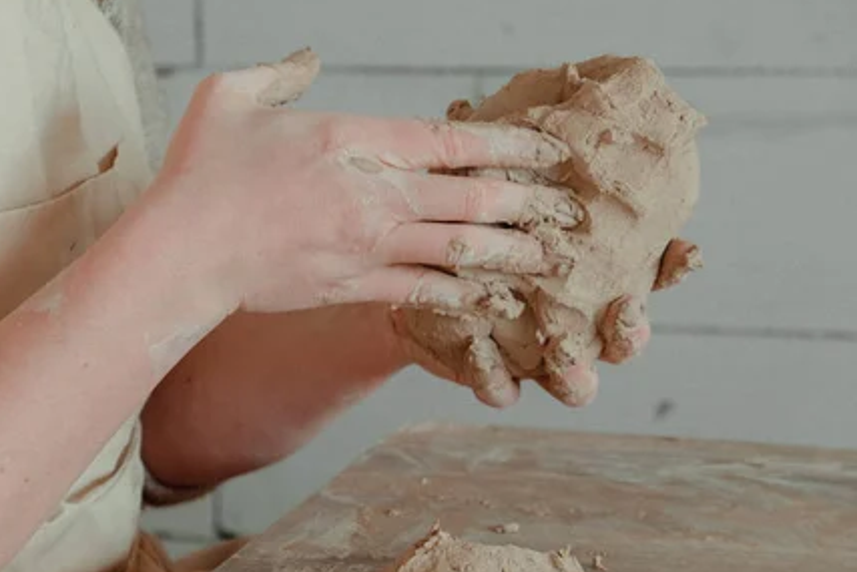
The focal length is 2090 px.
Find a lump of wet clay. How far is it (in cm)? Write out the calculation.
Position in the image: (609, 237)
Endpoints: (512, 374), (653, 65)
Size in the image = sqrt((653 - 512)^2 + (374 - 65)^2) = 340 px
Physical size ≈ 14.5 cm
Depth = focal length * physical size / size in the image = 2090 * 14.5 / 340 = 89.1 cm
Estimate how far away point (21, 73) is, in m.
0.946
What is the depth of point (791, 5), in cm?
132.2
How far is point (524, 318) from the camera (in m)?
0.912
